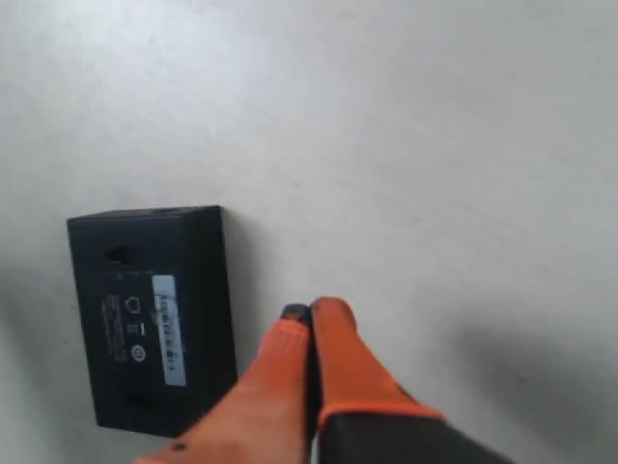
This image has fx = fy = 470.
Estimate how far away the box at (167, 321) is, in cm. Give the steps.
Physical size ≈ 5.2 cm
Endpoints: (82, 330), (231, 315)
Apparent size = √((231 − 82)² + (330 − 315)²) = 150 px
Depth = focal length × physical size / apparent size = 470 × 5.2 / 150 = 16.3 cm
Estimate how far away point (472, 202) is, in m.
0.134
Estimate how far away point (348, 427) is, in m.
0.067
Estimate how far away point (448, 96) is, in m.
0.132
